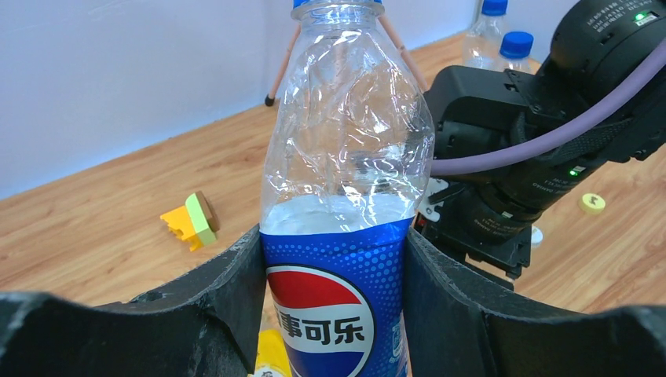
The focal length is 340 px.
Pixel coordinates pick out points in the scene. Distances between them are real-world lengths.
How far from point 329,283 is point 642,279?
0.48 meters

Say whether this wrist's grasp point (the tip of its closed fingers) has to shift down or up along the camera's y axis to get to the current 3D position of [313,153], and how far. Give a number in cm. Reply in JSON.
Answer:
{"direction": "up", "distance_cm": 3.0}

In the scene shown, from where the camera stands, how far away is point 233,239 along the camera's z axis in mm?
493

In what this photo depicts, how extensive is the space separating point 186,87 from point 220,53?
0.09 metres

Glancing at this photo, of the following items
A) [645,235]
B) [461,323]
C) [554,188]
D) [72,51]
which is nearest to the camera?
[461,323]

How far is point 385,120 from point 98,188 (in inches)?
25.65

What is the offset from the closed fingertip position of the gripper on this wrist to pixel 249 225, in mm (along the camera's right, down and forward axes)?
(-133, 32, 359)

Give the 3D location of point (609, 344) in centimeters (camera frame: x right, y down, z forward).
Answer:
(3.1, 1.8, 3.9)

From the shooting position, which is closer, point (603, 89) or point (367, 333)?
point (367, 333)

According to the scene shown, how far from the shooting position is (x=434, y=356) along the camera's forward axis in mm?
92

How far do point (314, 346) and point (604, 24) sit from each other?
21.0 cm

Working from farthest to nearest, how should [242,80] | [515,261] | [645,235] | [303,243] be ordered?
1. [242,80]
2. [645,235]
3. [515,261]
4. [303,243]

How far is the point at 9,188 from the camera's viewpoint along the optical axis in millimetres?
601

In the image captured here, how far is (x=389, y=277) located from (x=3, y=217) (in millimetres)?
729

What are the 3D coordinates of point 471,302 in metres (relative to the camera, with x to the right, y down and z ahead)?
(0.028, 0.023, 0.071)

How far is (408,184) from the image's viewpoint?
0.12m

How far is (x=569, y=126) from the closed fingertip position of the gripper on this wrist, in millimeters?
124

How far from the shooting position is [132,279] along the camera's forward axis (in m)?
0.46

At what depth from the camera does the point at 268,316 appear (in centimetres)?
40.8

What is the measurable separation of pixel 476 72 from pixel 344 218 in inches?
5.66

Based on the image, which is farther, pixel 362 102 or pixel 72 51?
pixel 72 51

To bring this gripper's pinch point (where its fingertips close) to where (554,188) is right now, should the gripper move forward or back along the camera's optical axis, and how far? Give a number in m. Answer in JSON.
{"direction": "forward", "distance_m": 0.066}

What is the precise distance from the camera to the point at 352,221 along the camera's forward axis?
0.11 meters

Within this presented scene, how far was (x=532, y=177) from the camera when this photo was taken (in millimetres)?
213

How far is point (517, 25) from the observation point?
0.86m

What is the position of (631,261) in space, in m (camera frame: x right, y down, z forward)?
(0.367, 0.088, 0.421)

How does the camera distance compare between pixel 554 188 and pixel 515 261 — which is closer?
pixel 554 188
